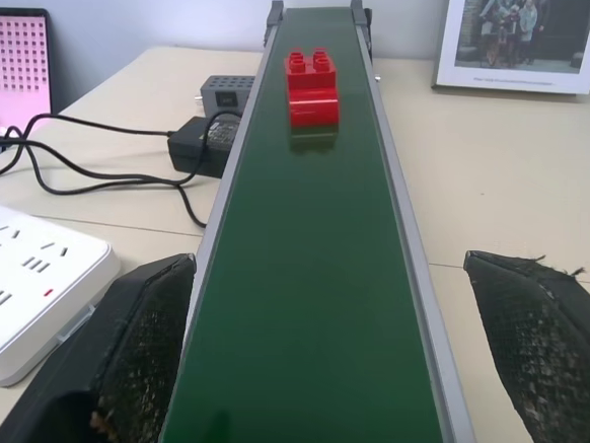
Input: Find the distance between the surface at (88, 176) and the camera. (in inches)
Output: 13.7 inches
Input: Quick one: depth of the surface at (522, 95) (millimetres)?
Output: 473 millimetres
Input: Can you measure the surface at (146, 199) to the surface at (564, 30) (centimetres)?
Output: 47.7 centimetres
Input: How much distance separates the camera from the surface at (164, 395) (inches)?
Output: 3.0 inches
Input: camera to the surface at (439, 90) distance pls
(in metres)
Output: 0.497 metres
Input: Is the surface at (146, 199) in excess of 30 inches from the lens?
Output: no
